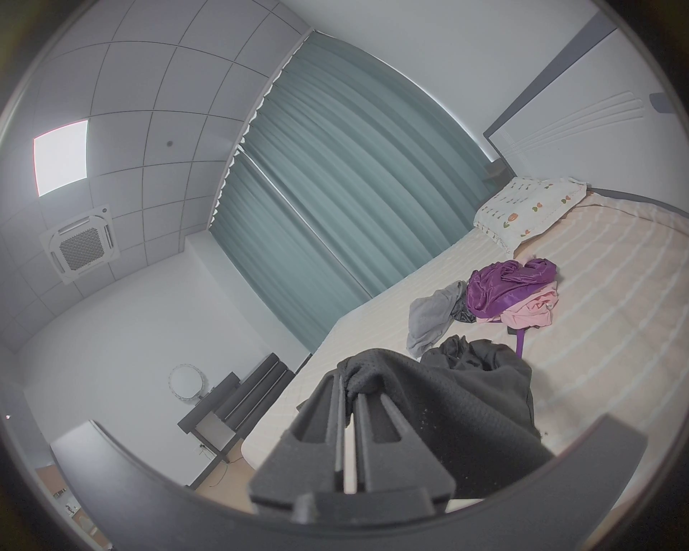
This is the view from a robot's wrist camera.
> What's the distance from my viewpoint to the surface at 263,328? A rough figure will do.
I'd say 2.7 m.
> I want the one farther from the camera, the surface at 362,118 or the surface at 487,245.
I think the surface at 362,118.
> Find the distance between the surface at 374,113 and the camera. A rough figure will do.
That's 1.3 m.
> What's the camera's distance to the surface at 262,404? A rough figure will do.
Roughly 2.0 m.
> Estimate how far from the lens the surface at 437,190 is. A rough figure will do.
The surface at 437,190 sits about 1.4 m away.
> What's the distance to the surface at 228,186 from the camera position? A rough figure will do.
I'd say 2.3 m.
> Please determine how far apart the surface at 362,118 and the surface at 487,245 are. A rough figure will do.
Around 1.5 m, point to point.
